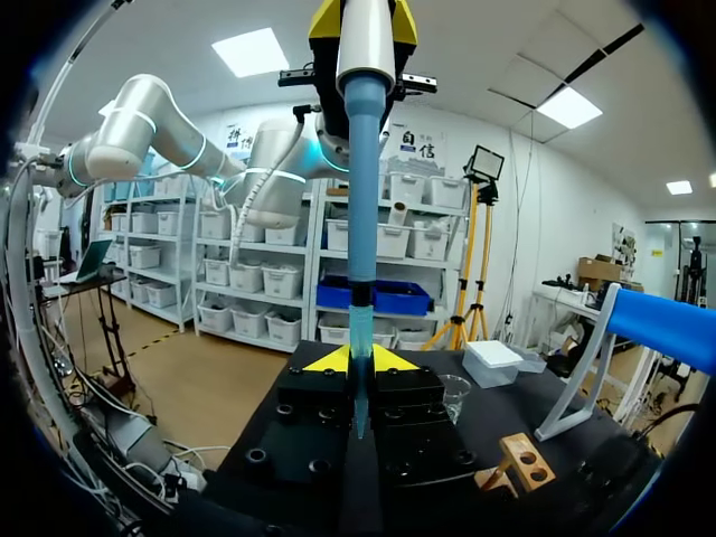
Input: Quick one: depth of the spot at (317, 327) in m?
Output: 1.87
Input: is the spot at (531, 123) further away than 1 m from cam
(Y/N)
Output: Y
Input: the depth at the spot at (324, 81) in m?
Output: 0.15
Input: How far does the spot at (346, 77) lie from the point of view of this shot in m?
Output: 0.07
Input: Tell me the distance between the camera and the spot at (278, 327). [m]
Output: 1.83
